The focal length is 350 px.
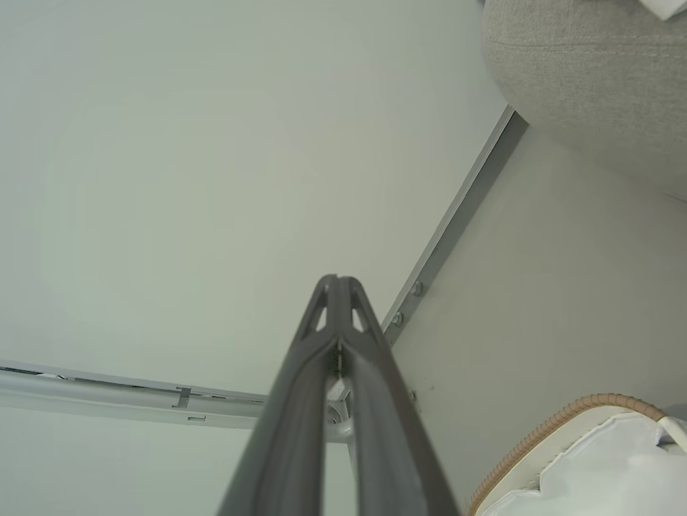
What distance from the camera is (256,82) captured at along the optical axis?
546 mm

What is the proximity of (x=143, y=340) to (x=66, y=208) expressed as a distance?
327 mm

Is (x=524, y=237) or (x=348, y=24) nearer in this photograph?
(x=348, y=24)

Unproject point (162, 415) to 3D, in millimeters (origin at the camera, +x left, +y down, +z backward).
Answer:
(387, 338, -726)

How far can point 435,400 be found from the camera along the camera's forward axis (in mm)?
745

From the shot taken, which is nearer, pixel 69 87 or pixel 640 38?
pixel 640 38

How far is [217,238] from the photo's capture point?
26.25 inches

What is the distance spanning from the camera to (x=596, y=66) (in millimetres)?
217

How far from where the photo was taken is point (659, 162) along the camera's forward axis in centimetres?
24.0

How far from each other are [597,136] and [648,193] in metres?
0.289

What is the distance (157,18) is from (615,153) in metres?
0.583

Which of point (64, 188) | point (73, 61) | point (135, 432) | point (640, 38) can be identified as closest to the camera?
point (640, 38)

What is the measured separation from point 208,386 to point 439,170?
0.745 m

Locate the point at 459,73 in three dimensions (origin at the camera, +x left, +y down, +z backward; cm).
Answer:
(-19.5, -31.1, -59.4)

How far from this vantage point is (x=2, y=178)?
53.4 centimetres

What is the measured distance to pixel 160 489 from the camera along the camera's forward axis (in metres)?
0.612

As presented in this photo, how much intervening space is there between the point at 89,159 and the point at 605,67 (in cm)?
67.2

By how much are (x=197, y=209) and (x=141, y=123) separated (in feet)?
0.542

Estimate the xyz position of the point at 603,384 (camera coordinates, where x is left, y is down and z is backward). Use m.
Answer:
(-0.338, 0.164, -0.461)

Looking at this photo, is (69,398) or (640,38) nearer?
(640,38)

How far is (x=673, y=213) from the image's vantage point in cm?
43.3

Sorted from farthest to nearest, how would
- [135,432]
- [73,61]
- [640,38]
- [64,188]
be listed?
[135,432] > [64,188] > [73,61] > [640,38]

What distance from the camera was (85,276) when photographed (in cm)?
65.1
